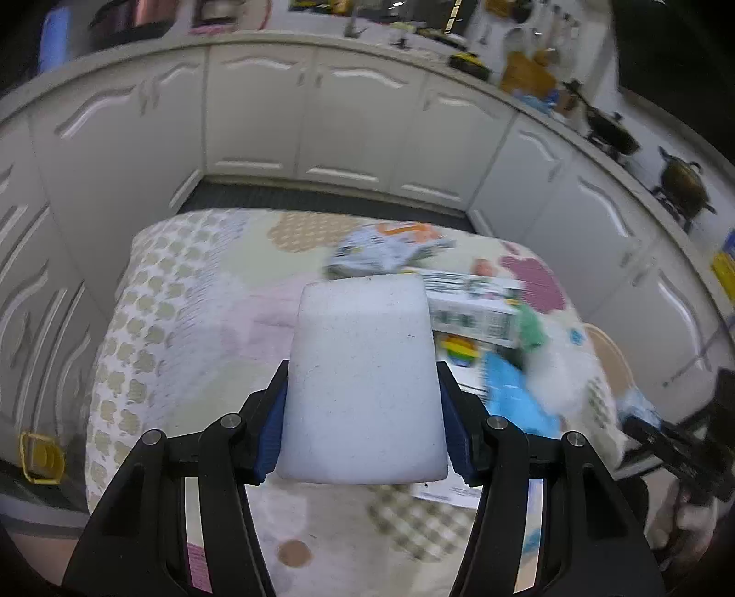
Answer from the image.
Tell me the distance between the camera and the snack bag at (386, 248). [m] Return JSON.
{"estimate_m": 0.265}
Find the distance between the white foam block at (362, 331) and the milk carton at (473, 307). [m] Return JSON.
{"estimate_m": 0.116}
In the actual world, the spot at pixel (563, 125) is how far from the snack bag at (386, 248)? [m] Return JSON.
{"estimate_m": 1.068}
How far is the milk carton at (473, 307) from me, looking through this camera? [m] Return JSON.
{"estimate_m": 0.194}
